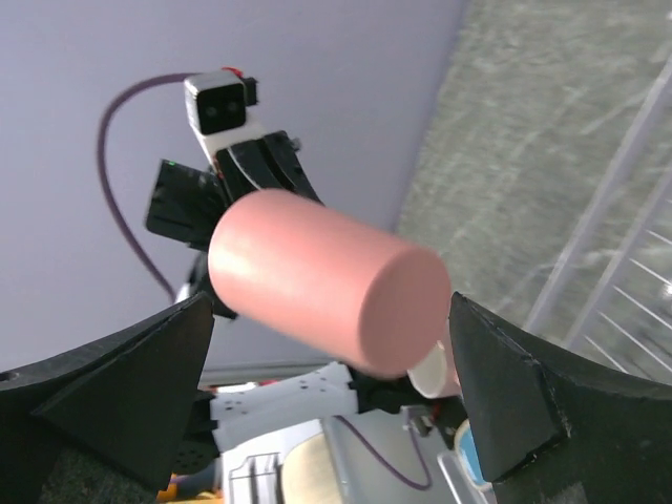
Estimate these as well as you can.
the point at column 333, row 61 camera distance = 25.2 inches.
depth margin the point at column 121, row 147 over the point at column 170, row 458 = 19.9 inches.
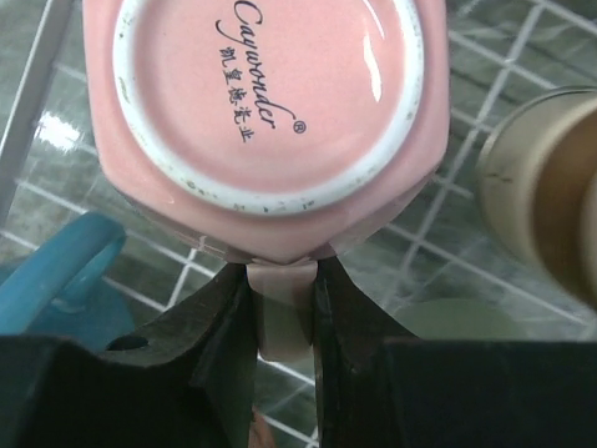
the point at column 254, row 337 camera distance = 4.6 inches.
depth margin the point at column 463, row 134 over the point at column 243, row 14 = 6.3 inches.
